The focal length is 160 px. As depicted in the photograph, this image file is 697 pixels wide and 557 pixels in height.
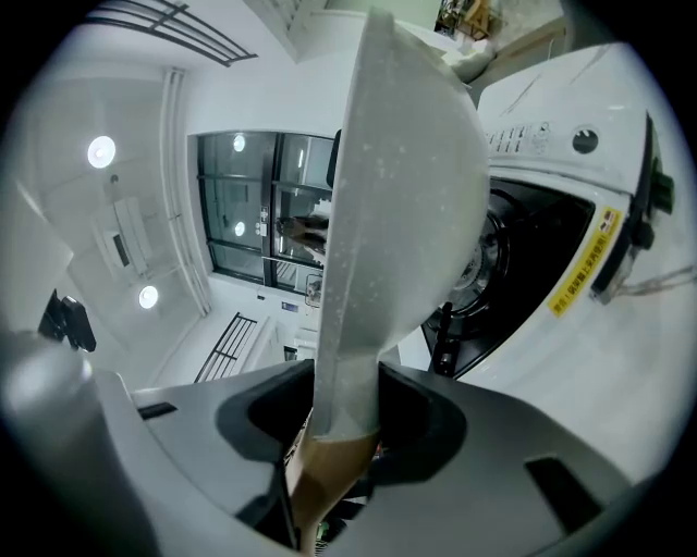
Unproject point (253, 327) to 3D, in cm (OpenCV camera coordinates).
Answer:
(-262.7, 131.5, 424.4)

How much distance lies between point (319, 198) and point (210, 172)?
2.46 meters

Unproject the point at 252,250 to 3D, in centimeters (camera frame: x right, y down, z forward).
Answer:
(-218.8, -72.8, 352.5)

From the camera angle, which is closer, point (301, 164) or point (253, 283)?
point (301, 164)

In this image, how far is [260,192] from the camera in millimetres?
2656

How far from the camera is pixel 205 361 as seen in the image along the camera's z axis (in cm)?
305.1

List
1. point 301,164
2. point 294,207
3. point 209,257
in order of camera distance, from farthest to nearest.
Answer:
point 209,257
point 294,207
point 301,164

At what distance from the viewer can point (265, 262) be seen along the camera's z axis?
11.889ft

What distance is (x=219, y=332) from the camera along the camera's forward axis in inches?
149.28

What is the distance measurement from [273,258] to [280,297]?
3.265 ft

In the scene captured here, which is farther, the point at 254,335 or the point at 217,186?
the point at 254,335

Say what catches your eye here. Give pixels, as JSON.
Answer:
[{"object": "black burner", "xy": [496, 267]}]

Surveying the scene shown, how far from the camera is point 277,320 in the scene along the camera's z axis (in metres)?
4.43

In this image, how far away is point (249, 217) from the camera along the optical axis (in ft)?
10.08

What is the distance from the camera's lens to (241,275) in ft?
13.25

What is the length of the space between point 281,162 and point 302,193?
25.98 inches

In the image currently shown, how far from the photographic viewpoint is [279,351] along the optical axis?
17.588 ft

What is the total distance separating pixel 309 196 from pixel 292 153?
798mm
